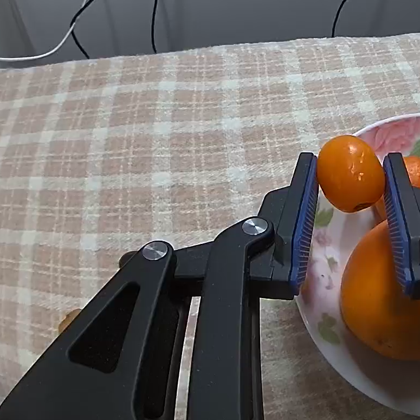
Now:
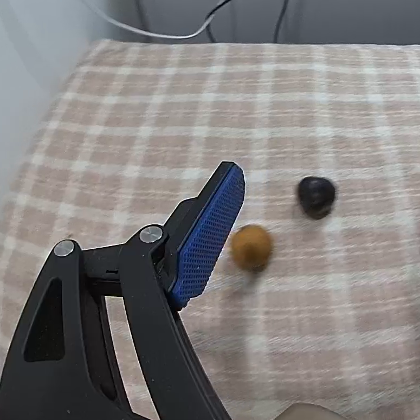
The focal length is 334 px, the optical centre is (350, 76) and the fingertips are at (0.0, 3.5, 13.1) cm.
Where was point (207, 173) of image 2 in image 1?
[44, 236]
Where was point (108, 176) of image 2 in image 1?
out of view
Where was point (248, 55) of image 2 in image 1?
[93, 74]
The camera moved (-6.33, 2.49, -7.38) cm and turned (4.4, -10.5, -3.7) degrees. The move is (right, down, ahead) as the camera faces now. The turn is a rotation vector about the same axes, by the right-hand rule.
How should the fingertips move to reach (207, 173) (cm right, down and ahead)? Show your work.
In image 1: (44, 236)
Lens distortion: too large to triangulate
Depth by eye ≈ 21.0 cm
Right of the camera ≈ -9.9 cm
Down from the camera ≈ 6.7 cm
Offset = (right, down, depth) - fingertips = (-9.9, 6.7, 21.0) - (0.0, 3.5, 13.1) = (-9.9, 3.2, 7.9) cm
Between the fingers? no
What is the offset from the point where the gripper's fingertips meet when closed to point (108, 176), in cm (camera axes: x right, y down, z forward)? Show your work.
In image 1: out of view, so can't triangulate
Depth by eye ≈ 18.7 cm
Right of the camera ≈ -17.6 cm
Down from the camera ≈ 7.2 cm
Offset = (right, down, depth) - fingertips = (-17.6, 7.2, 18.7) - (0.0, 3.5, 13.1) = (-17.6, 3.7, 5.6) cm
Between the fingers? no
